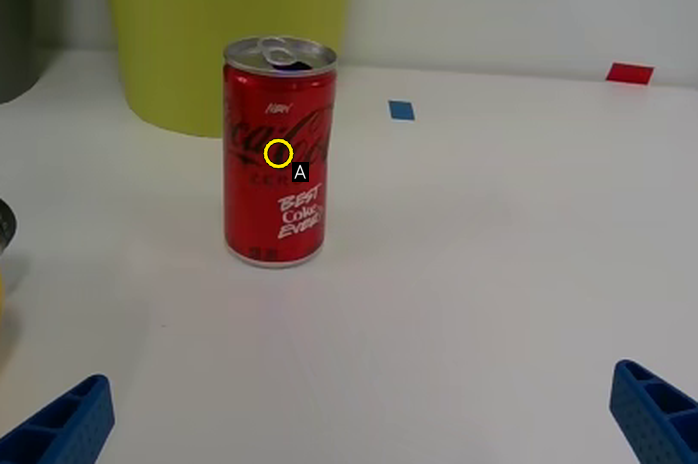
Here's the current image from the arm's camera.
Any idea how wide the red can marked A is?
49 millimeters
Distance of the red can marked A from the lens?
305 millimeters.
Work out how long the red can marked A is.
I make the red can marked A about 112 millimeters.
